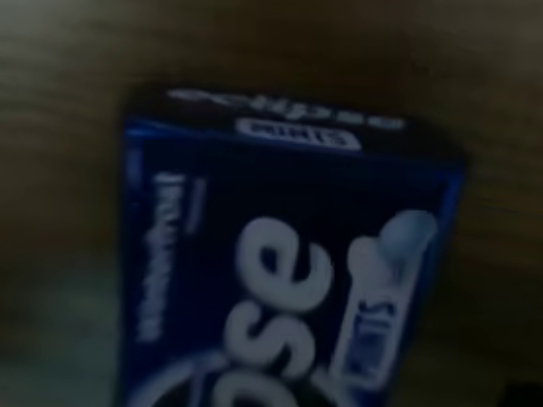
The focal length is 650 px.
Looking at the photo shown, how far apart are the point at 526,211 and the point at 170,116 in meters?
0.055

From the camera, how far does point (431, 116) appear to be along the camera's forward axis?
0.300 feet

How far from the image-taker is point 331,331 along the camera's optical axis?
80mm

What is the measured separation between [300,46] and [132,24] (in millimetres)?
23

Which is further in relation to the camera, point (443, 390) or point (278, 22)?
point (443, 390)

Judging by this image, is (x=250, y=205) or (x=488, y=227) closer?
(x=250, y=205)

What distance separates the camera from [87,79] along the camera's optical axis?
0.286ft

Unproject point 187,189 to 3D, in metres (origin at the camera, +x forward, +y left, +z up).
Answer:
(0.072, 0.010, 0.002)

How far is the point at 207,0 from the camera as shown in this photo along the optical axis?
0.276 ft

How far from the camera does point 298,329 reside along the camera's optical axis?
79 millimetres

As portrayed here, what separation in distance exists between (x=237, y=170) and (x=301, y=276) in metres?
0.015

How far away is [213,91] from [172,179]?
0.021 metres

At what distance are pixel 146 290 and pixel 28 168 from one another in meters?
0.030

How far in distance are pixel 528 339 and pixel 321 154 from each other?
5.5 centimetres

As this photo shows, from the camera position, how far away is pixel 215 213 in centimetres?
7.3

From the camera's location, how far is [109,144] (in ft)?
0.298

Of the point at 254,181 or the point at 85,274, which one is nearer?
the point at 254,181

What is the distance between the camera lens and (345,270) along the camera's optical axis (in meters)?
0.077

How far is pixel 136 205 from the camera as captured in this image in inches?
2.88

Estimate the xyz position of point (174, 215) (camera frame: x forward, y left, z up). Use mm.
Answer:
(73, 11, -1)

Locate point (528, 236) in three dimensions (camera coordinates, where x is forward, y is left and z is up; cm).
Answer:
(9.9, -3.7, -0.5)
